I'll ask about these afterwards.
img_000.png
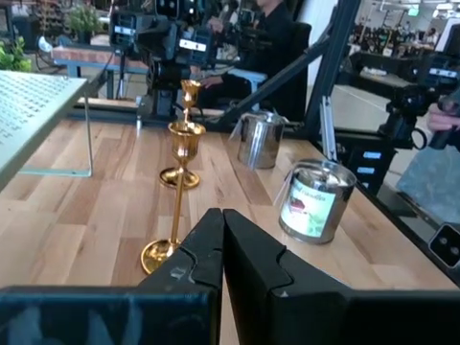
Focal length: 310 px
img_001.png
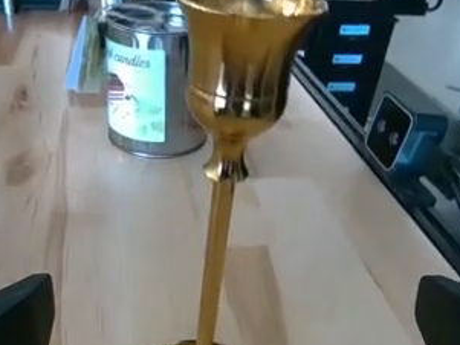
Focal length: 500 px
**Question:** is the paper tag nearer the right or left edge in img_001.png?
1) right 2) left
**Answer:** 2) left

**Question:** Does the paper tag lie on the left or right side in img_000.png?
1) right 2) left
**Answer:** 1) right

